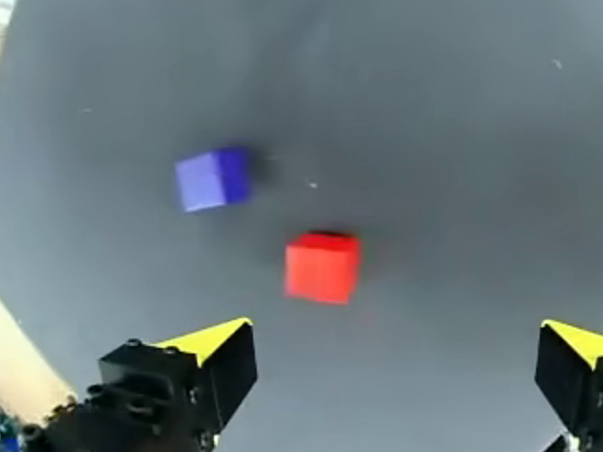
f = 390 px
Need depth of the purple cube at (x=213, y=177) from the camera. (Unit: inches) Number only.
8.7
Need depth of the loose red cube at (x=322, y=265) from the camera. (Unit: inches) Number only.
8.1
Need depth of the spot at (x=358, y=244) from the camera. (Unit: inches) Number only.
8.9
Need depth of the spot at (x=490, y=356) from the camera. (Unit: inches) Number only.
8.4
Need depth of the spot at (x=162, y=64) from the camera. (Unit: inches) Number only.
9.9
